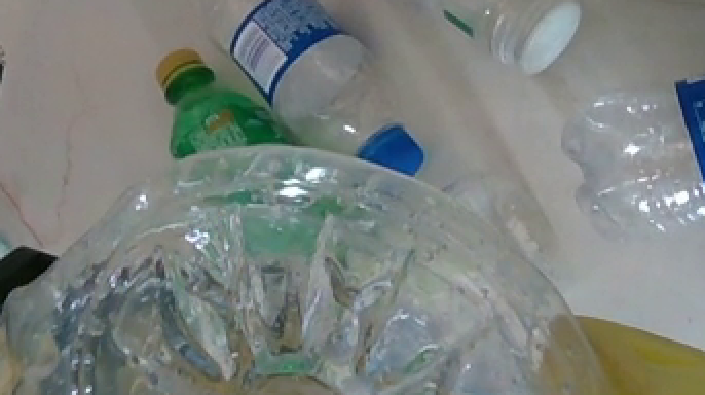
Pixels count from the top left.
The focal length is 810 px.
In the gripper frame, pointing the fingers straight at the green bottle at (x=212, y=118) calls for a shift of 1.6 inches left and 5.5 inches down.
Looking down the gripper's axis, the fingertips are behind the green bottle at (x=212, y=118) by 12.1 inches.
